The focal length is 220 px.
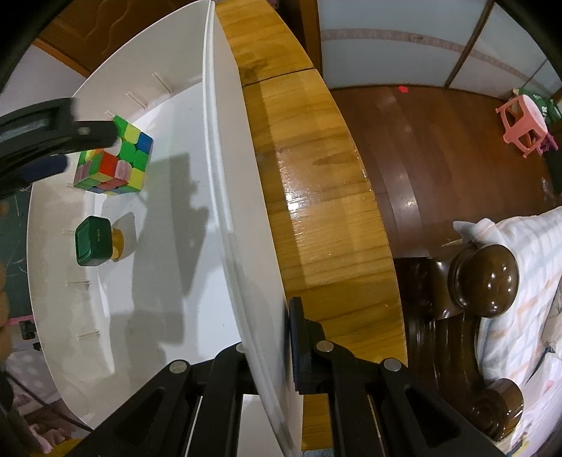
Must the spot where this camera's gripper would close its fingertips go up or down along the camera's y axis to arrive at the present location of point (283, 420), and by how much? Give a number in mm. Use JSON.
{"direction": "down", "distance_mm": 27}

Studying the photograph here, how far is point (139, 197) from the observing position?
0.158 m

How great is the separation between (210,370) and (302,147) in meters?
0.139

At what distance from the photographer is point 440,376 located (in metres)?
0.321

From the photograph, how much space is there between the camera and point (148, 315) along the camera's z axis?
0.151 metres

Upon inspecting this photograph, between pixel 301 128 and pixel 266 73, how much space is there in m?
0.075

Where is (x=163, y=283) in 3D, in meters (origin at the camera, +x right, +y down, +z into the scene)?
(-0.095, 0.028, 0.149)

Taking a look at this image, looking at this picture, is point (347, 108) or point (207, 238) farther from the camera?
point (347, 108)

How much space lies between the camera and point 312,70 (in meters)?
0.139

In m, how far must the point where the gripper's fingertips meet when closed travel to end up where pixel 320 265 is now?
0.034

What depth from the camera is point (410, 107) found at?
2.382 feet

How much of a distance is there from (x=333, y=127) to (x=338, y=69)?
2.846ft

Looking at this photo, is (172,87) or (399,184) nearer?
(172,87)

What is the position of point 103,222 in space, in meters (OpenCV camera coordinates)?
(-0.152, -0.022, 0.135)

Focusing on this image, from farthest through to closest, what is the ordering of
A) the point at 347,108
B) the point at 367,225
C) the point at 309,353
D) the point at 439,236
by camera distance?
1. the point at 347,108
2. the point at 439,236
3. the point at 367,225
4. the point at 309,353

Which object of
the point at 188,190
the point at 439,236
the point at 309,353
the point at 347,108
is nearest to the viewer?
the point at 309,353

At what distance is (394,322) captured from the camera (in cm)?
12.2

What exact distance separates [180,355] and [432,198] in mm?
923

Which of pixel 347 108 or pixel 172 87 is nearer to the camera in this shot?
pixel 172 87

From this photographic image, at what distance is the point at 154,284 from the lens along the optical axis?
0.151m

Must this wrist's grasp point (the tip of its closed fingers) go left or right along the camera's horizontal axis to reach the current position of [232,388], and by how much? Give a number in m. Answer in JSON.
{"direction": "left", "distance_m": 0.018}

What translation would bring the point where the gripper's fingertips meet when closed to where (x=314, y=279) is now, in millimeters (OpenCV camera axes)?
(18, -17, 3)

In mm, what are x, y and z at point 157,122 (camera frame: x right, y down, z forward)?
(-125, -124, 160)

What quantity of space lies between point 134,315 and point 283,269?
14.5 cm

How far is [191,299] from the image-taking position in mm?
144

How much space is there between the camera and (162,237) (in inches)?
5.93

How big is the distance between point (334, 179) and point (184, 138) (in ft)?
0.417
